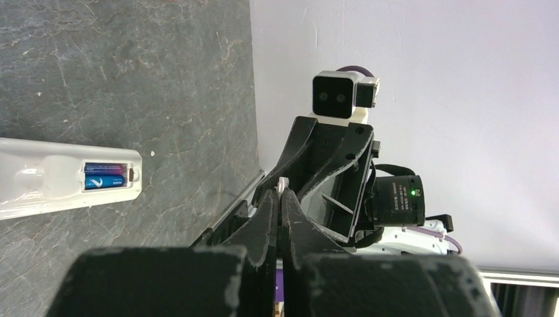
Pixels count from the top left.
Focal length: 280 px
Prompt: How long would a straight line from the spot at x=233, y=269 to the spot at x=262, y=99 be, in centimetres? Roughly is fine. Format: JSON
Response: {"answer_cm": 77}

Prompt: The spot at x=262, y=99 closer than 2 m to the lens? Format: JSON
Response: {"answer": true}

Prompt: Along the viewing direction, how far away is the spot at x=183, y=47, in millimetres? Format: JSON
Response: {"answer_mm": 398}

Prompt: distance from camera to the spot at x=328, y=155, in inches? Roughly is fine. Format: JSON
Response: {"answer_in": 10}

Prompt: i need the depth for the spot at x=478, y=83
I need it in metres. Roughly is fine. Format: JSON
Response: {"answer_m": 0.69}

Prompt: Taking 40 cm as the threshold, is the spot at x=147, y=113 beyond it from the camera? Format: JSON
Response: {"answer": false}

